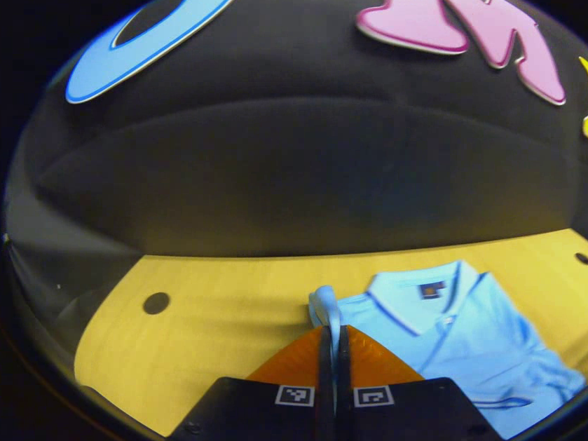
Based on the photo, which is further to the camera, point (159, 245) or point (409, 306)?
point (159, 245)

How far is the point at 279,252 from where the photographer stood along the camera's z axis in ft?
1.119

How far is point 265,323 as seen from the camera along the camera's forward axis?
0.239 meters

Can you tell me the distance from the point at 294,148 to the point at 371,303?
0.226 m

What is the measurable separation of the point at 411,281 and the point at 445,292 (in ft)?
0.172

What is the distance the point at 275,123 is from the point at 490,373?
0.370 m

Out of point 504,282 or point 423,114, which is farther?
point 504,282

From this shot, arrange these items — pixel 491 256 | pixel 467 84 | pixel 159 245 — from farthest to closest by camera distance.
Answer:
pixel 159 245 > pixel 491 256 > pixel 467 84

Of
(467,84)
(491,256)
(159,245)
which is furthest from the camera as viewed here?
(159,245)

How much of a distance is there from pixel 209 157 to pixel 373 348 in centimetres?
24.0

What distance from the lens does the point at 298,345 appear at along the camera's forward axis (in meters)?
0.111

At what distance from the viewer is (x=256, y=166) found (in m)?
0.232

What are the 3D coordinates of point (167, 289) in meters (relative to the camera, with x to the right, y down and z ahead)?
(-0.213, 0.121, 0.309)

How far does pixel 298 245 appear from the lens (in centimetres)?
32.5

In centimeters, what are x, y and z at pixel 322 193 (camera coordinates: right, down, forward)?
(3.2, -3.4, 25.3)

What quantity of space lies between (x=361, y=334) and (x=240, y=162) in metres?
0.209

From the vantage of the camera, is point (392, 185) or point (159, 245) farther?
point (159, 245)

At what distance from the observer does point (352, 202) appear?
0.259 m

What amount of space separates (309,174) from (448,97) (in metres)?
0.176

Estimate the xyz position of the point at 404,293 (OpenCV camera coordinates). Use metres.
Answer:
(0.138, 0.107, 0.251)

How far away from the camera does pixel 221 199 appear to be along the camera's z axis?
0.268 m

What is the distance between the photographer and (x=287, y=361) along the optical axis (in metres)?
0.092

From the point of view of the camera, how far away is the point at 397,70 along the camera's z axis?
0.475 ft
